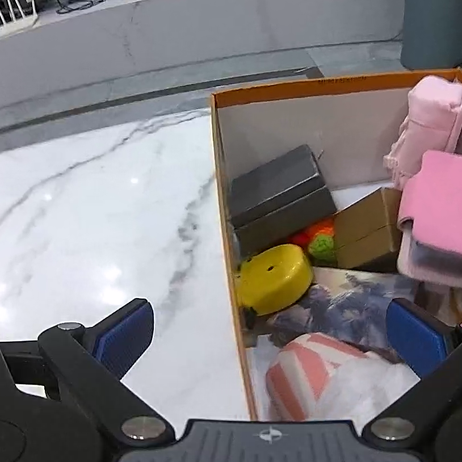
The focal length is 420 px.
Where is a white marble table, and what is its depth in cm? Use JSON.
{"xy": [13, 210], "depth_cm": 41.0}
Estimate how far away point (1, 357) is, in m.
0.075
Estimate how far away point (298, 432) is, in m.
0.059
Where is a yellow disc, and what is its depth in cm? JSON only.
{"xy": [274, 278], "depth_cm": 27.6}
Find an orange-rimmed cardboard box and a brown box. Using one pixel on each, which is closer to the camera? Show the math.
Orange-rimmed cardboard box: pixel (326, 87), depth ≈ 32.6 cm
Brown box: pixel (368, 230), depth ≈ 26.9 cm
Comparison: 26.9 < 32.6
Closer to the camera: brown box
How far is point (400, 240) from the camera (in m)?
0.250
